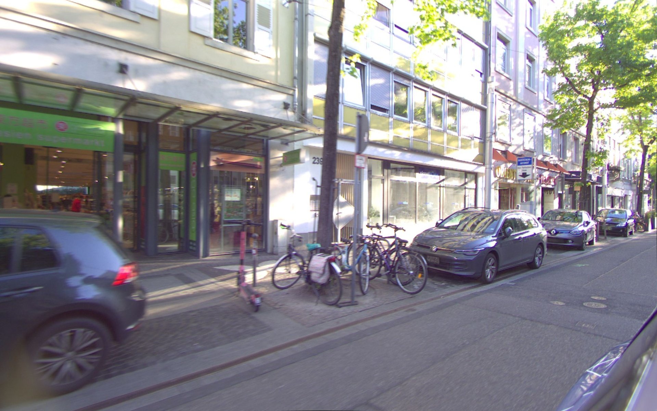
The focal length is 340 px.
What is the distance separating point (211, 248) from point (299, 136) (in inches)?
157

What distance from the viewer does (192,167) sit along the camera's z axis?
28.7 ft

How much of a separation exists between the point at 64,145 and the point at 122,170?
6.36ft

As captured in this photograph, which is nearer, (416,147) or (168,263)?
(168,263)

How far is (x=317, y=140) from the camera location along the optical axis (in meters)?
10.2

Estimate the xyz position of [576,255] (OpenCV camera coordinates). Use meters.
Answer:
(7.94, 1.62, 10.71)

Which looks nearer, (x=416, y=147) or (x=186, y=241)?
(x=186, y=241)

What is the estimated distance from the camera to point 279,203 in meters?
9.71

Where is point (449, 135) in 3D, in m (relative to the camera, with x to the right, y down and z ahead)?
(5.79, -2.93, 15.64)

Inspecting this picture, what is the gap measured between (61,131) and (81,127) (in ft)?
1.12

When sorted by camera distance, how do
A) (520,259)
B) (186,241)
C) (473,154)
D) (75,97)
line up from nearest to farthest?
(75,97) < (520,259) < (186,241) < (473,154)

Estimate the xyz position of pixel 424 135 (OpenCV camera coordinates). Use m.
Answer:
(4.27, -2.71, 14.37)

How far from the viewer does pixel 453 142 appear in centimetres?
1594

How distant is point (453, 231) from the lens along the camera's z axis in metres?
7.52

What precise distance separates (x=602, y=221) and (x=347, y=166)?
1243 centimetres

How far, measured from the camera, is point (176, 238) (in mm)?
8856

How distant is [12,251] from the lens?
104 inches

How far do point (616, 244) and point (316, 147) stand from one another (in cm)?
1300

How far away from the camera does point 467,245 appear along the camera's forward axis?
22.4ft

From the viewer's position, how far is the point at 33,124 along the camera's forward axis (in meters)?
6.46

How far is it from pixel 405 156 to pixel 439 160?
243 centimetres

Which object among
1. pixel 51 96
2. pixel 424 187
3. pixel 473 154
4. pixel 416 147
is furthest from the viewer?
pixel 424 187

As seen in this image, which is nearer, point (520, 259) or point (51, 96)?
point (51, 96)
